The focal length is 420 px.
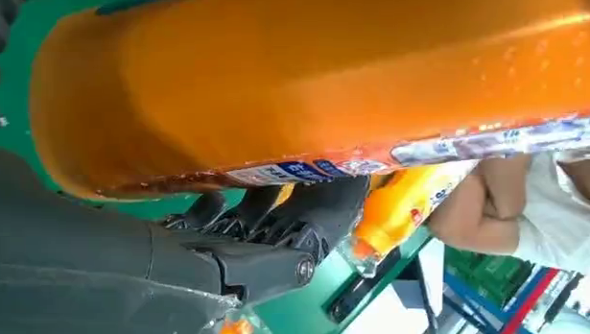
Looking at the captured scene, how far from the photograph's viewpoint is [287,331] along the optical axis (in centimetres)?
62.7

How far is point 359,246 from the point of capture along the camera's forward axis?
540 millimetres

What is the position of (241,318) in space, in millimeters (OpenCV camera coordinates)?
(-58, 161, 448)

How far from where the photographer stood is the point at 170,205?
341mm

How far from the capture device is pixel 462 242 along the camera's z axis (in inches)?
30.35

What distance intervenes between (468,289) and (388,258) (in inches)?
87.36

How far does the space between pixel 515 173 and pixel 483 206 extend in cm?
8.0

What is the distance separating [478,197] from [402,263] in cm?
18.7

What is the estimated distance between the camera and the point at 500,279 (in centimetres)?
267.8

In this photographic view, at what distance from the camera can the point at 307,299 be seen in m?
0.618

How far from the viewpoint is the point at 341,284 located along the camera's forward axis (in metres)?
0.677

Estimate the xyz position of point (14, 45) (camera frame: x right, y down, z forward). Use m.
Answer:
(-0.150, -0.065, 0.211)

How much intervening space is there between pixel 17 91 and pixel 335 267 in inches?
19.52

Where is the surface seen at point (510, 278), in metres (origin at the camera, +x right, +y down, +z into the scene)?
(1.346, 0.696, 2.664)

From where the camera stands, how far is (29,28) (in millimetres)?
212

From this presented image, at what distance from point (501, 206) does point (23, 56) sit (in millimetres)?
728

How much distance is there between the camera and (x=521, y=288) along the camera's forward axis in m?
2.656
